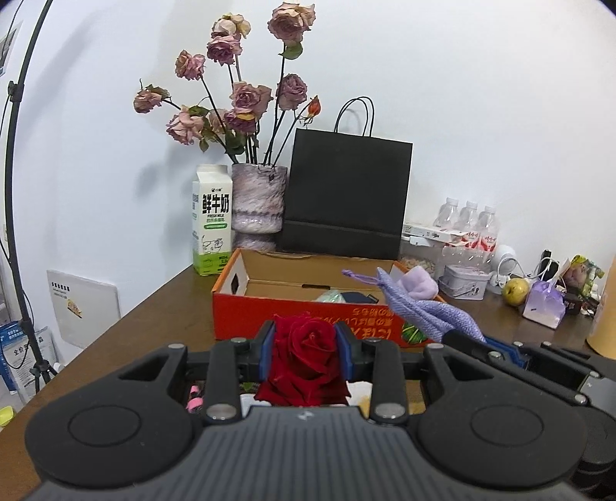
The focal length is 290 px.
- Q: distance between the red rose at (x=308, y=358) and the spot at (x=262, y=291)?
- 422 millimetres
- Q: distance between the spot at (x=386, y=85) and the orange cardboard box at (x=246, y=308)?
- 623 millimetres
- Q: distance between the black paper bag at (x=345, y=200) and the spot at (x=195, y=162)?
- 411 millimetres
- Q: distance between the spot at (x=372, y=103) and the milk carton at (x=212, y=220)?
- 473 millimetres
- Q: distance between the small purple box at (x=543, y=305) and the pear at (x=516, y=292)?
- 84 millimetres
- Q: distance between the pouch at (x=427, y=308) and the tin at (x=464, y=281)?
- 491 millimetres
